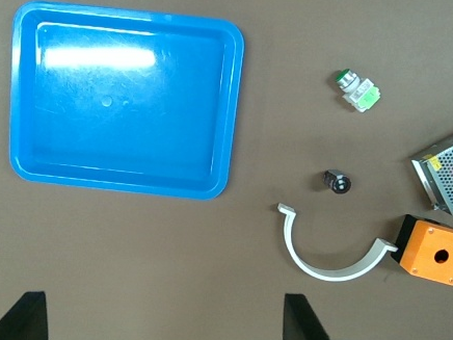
Q: With the least rotation, the arm should get the blue tray near (126, 95) off the edge of the image. Should the camera yaw right or left?
1. right
2. left
A: 1.
Q: To group a napkin with the capacitor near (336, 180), which side of the photo, right or left, should it be placed on?
1. right
2. left
A: 1.
